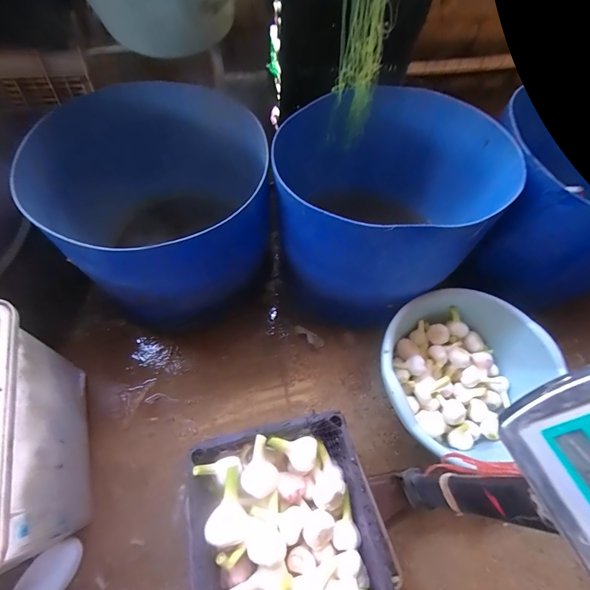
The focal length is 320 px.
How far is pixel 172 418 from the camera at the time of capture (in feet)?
2.895

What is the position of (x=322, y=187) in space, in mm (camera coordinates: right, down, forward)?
(94, -372, 1098)

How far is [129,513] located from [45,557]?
16.3 cm

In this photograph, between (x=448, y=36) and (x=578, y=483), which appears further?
(x=448, y=36)

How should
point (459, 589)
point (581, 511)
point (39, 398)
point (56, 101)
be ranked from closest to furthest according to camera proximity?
point (581, 511) → point (39, 398) → point (459, 589) → point (56, 101)

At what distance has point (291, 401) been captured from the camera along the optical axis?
3.026ft

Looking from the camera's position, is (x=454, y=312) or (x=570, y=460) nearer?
(x=570, y=460)

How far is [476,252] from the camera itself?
87.7 centimetres

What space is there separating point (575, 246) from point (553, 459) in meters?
0.665

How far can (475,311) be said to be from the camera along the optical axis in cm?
89.1

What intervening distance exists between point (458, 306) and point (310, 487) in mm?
624

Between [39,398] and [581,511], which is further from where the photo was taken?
[39,398]

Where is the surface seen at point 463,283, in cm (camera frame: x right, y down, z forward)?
(48.6, -3.2, 91.7)

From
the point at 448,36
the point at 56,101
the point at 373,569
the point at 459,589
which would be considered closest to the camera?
the point at 373,569

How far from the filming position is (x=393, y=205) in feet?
3.833

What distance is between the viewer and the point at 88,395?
901mm

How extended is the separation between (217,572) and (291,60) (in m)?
1.230

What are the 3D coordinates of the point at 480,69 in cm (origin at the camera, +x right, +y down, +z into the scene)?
(90.3, -110.0, 155.1)

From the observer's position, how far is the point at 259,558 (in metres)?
0.522

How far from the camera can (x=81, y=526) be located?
719 mm

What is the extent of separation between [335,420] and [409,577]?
482mm

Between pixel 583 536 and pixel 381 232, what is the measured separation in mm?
510

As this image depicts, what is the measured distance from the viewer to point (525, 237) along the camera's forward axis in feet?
2.631
